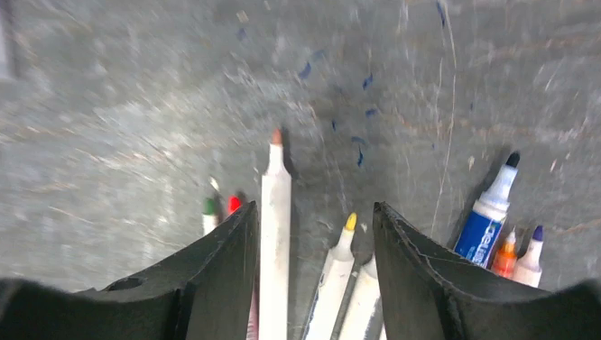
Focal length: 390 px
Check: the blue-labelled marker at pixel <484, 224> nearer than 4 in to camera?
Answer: No
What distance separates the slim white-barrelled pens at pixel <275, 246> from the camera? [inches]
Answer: 7.1 in
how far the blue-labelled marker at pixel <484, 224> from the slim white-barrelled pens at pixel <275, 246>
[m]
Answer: 0.094 m
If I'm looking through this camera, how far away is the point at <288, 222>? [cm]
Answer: 18.2 cm
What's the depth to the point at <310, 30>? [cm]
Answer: 16.7 cm
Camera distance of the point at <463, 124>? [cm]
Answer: 17.3 cm
